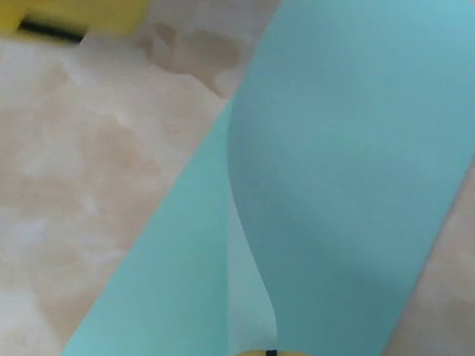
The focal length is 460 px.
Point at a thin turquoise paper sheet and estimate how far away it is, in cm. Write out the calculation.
Pixel: (367, 97)
Edges: (211, 132), (423, 263)
Apparent size = √((423 - 211)² + (263 - 132)²) = 249 px
Real size ≈ 9.6 cm
Depth = focal length · real size / apparent size = 460 · 9.6 / 249 = 17.7 cm
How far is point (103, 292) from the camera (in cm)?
16.4
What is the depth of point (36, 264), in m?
0.166
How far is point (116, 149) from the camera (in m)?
0.180
